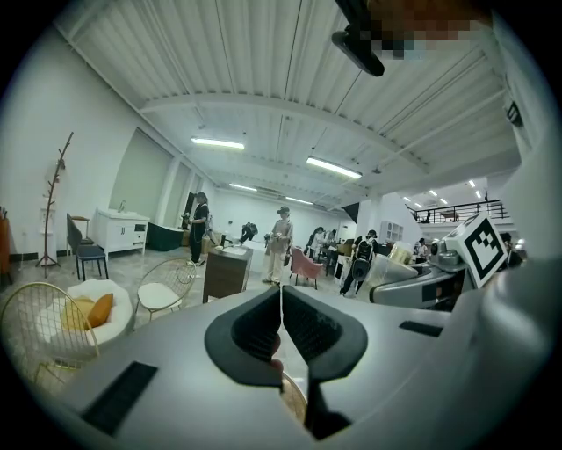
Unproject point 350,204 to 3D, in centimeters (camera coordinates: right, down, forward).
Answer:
(263.6, -62.3, 453.4)

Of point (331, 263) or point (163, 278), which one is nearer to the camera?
point (163, 278)

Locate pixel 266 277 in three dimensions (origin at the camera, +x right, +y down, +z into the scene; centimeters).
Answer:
(-29.7, 129.1, 290.1)

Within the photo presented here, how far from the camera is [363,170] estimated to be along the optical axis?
2771 mm

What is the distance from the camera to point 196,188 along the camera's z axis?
4626 mm

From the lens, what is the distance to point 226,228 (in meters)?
4.727

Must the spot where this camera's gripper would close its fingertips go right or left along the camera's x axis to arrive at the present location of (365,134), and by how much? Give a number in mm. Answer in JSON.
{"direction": "right", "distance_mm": 1247}

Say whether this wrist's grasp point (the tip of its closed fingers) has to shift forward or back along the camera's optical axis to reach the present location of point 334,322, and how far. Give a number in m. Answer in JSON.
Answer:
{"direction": "back", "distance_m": 0.050}

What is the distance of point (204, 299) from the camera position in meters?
1.374

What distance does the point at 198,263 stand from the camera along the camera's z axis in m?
2.700

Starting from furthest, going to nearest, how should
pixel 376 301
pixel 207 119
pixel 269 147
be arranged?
pixel 269 147
pixel 207 119
pixel 376 301

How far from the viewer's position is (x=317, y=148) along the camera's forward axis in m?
2.442

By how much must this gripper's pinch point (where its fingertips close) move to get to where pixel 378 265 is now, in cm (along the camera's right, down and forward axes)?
(12.0, 0.5, 3.4)

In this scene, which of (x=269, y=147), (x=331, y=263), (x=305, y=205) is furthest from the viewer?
(x=305, y=205)

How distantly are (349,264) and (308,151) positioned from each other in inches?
117.28

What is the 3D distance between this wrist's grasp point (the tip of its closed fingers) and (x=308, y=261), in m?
2.912

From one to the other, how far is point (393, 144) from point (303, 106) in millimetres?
1560

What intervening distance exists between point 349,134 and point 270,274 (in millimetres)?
2901

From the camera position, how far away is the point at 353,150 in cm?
219.2

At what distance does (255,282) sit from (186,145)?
409.1 centimetres

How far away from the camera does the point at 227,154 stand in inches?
129.95

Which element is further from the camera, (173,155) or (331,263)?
(331,263)

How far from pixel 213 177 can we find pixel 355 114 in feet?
15.329

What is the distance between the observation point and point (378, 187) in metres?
3.138

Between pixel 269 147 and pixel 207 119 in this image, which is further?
pixel 269 147

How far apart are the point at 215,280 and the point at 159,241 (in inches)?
97.07

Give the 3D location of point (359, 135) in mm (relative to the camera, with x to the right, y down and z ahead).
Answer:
(1139, -1216, 1524)
